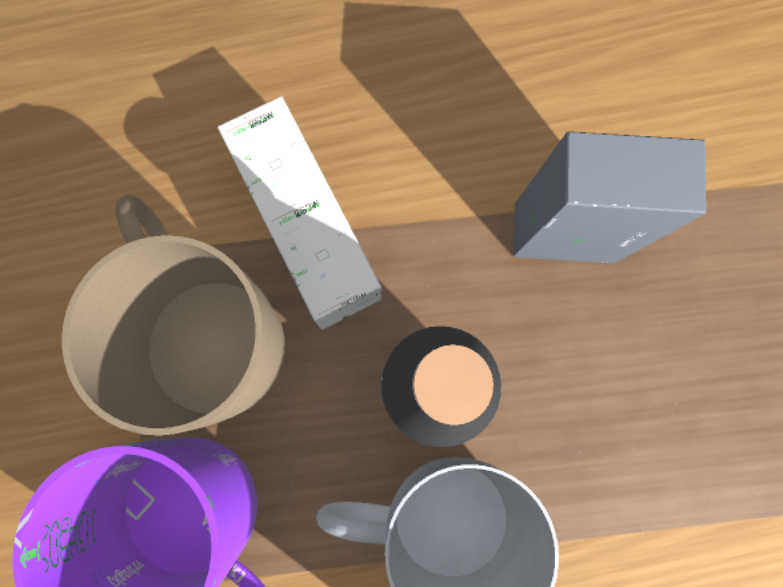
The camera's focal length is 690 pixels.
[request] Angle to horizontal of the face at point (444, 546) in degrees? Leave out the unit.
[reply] 0
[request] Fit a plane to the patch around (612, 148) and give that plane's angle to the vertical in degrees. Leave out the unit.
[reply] 90
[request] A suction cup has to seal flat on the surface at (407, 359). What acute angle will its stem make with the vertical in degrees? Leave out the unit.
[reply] 67
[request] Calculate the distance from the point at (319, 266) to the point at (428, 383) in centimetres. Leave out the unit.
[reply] 14.2
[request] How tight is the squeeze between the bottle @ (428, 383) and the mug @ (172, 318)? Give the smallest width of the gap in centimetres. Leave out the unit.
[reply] 5.8
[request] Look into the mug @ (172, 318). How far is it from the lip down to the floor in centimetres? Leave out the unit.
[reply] 10.5
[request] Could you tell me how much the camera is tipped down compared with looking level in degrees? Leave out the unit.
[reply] 82
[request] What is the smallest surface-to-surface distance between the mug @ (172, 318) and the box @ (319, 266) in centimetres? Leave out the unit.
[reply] 1.8
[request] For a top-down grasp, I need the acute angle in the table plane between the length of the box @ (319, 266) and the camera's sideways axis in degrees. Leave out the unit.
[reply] 63
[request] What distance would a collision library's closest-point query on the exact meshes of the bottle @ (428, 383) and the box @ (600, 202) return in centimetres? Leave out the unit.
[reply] 7.4
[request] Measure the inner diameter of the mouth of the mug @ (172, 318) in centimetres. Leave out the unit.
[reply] 8.8
